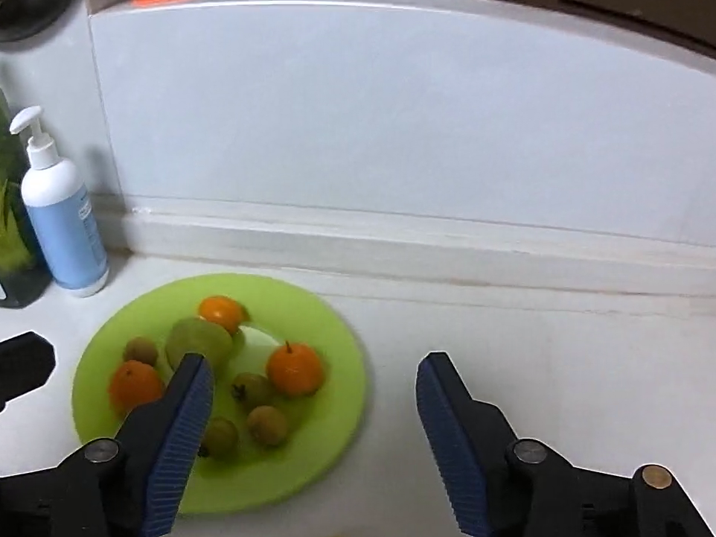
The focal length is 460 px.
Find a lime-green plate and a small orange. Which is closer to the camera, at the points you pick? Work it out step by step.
Lime-green plate: at (280, 312), depth ≈ 37.8 cm
Small orange: at (293, 366), depth ≈ 30.7 cm
Compare the depths: 30.7 < 37.8
Closer to the camera: small orange
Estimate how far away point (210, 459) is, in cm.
27.5
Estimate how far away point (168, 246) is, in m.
0.45
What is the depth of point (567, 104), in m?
0.32
